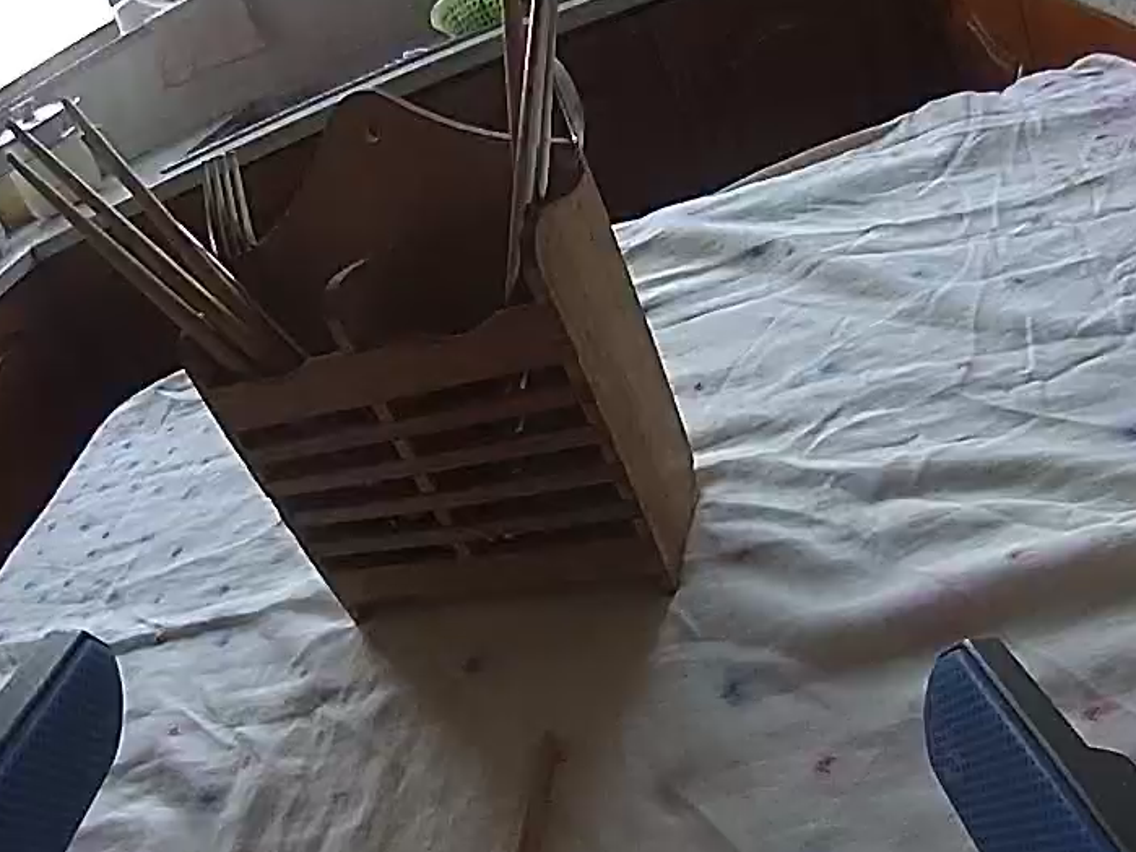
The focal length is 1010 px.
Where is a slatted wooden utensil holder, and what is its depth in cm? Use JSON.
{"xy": [514, 452], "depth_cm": 32.6}
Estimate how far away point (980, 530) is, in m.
0.295
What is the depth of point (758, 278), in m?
0.508
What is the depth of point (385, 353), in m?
0.320
